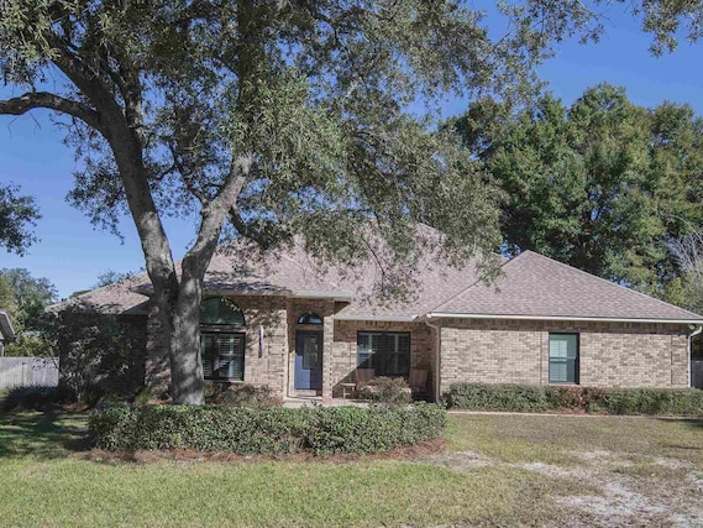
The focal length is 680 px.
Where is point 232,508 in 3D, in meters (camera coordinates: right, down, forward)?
(-1.42, 2.94, 8.15)

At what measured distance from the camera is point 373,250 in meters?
15.1

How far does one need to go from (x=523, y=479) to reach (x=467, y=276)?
15773 millimetres

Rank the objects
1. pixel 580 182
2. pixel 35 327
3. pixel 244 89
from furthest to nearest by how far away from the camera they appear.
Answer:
pixel 580 182
pixel 35 327
pixel 244 89

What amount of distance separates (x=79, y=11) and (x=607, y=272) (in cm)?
2908

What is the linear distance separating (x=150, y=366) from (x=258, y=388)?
11.2 ft

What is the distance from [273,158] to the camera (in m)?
9.37

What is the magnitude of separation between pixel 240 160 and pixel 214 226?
1.53 m

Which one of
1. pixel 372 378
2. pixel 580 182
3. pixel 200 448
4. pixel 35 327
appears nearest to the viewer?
pixel 200 448

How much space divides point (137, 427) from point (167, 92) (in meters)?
5.83

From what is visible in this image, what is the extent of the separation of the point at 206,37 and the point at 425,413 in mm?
7752

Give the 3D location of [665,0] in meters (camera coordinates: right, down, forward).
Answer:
(4.58, -3.84, 9.90)

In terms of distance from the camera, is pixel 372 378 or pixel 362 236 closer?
pixel 362 236

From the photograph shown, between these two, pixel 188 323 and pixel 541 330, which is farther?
pixel 541 330

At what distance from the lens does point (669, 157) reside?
35359 millimetres

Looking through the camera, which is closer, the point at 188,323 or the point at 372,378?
the point at 188,323

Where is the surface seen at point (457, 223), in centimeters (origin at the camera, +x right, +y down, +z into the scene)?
(199, -76, 1269)

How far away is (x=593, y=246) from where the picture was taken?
112ft

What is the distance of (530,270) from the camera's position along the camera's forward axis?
2363 cm

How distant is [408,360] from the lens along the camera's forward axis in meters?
23.9

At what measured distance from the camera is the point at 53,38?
34.0 feet

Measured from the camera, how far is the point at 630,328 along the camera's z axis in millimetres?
21024

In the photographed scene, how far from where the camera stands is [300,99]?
374 inches
